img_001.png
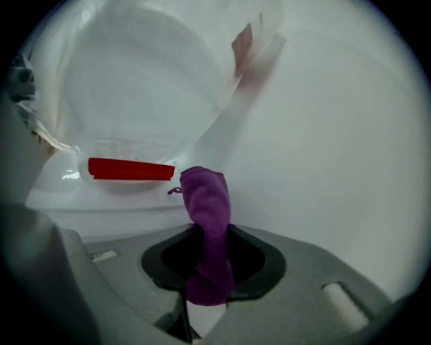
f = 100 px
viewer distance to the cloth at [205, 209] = 10.1 centimeters
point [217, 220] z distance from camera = 9.7 centimeters
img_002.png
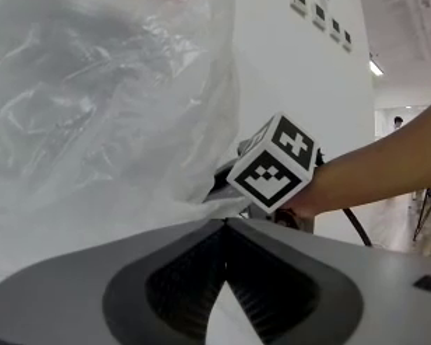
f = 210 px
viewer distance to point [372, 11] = 245.7 centimeters
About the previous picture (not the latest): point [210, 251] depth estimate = 8.8 centimeters
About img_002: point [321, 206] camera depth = 24.3 centimeters
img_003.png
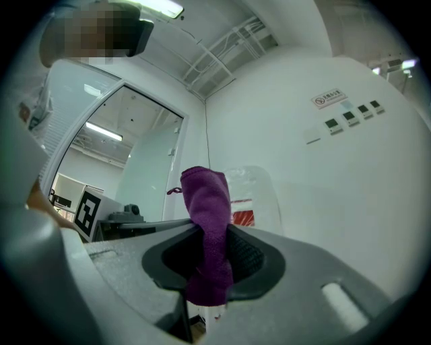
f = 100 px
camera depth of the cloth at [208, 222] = 9.6 centimeters
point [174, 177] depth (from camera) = 90.0 centimeters
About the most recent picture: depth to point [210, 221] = 9.6 centimeters
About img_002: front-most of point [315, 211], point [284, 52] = point [315, 211]
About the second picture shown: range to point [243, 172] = 22.2 centimeters
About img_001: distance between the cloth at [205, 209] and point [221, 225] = 2.2 centimeters
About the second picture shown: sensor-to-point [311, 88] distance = 59.2 centimeters
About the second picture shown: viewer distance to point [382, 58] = 400.2 centimeters
